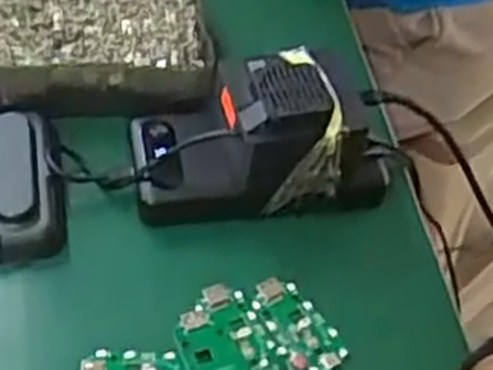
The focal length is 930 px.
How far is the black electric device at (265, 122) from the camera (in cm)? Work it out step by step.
Edges: (130, 149), (368, 123)
Actual size: about 14.3 cm
Size in the image = sqrt((368 - 130)^2 + (149 - 123)^2) = 239 px
Depth = focal length * actual size / size in the image = 930 * 14.3 / 239 = 55.6 cm
